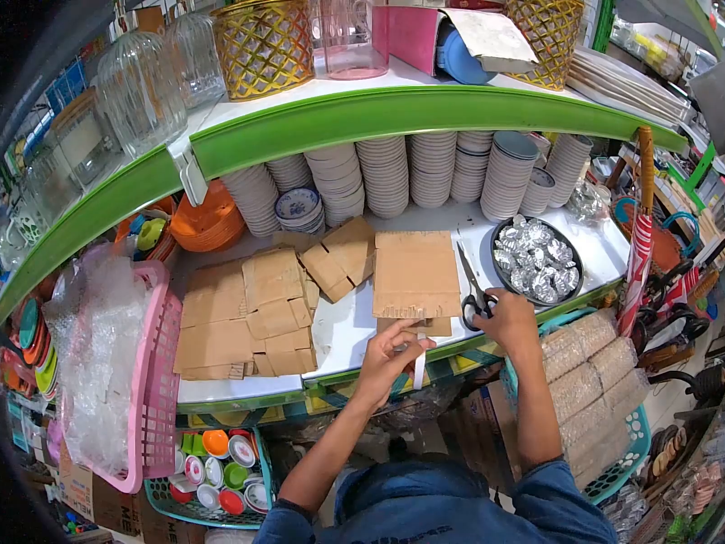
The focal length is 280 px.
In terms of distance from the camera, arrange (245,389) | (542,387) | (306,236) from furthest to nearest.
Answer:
1. (306,236)
2. (245,389)
3. (542,387)

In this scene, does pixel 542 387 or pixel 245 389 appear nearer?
pixel 542 387

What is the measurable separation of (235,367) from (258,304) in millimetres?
118

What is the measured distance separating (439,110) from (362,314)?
1.159 ft

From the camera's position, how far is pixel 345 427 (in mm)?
329

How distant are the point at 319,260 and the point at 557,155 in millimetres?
582

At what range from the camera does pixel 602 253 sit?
502 mm

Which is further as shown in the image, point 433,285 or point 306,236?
point 306,236

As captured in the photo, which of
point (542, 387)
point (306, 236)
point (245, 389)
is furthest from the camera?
point (306, 236)

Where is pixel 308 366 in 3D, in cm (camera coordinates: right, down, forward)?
(-8.9, 15.0, 42.2)

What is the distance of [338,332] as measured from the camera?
463mm

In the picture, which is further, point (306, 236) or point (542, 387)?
point (306, 236)

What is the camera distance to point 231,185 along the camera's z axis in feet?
1.495

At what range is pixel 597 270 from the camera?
0.472 metres

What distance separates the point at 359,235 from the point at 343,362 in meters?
0.223

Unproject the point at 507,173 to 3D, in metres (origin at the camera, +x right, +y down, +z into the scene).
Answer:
(0.273, -0.191, 0.457)

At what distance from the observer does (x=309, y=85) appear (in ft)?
0.729

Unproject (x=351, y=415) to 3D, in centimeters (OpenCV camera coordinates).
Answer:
(-1.9, 18.9, 33.2)

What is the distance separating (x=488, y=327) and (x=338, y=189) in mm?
353

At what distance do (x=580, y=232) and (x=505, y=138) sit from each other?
14.65 inches

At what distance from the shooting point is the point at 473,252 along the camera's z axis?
0.528 meters

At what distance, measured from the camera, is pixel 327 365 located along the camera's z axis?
43.1cm

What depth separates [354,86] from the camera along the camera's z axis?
0.205 meters
